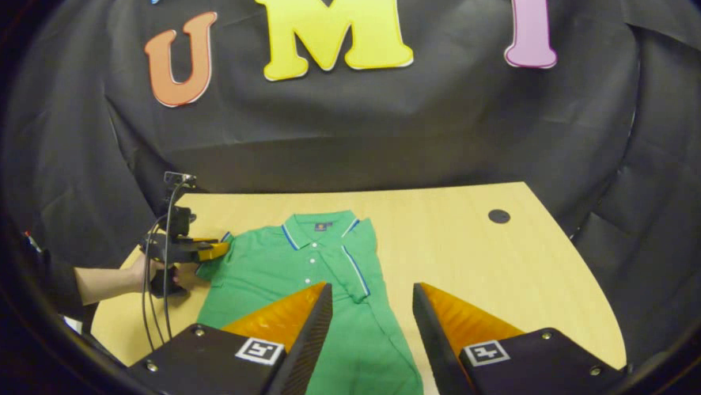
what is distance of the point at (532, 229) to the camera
44.3 centimeters.

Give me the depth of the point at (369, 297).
38.4 centimeters.

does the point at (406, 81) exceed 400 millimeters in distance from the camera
Yep.

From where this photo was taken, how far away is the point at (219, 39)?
46.7 centimeters.

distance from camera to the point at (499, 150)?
56.1 centimeters.

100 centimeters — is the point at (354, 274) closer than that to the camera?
Yep.

